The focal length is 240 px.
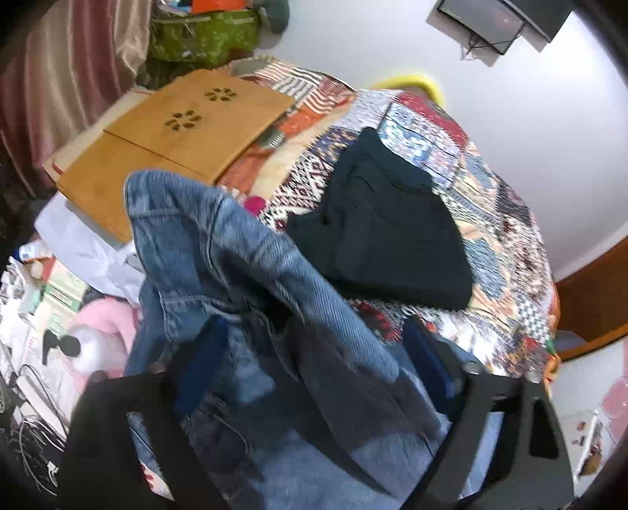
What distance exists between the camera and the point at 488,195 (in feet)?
1.71

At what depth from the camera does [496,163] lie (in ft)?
3.78

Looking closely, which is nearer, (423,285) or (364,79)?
(423,285)

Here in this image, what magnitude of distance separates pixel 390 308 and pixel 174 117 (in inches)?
21.31

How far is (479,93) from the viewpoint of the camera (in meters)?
0.87

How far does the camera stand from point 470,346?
245 mm

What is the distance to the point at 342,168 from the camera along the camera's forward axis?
1.222ft

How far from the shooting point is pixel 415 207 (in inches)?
14.57

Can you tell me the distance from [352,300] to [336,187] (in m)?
0.16

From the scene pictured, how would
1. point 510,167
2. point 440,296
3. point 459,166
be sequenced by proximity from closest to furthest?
point 440,296
point 459,166
point 510,167

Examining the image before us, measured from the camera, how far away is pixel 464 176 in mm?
487

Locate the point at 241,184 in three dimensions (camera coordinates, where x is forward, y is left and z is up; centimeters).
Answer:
(41.5, 13.4, 12.6)

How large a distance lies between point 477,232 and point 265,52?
154.0 centimetres

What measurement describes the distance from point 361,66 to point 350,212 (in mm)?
1255

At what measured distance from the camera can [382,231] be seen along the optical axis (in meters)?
0.32

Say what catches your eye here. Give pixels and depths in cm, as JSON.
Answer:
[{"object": "wooden lap desk", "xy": [177, 137], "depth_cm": 36.9}, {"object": "folded dark garment", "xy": [388, 232], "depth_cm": 31.7}]

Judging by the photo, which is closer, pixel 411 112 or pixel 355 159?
pixel 355 159

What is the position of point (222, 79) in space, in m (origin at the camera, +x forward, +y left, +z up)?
(0.495, 0.250, 0.474)
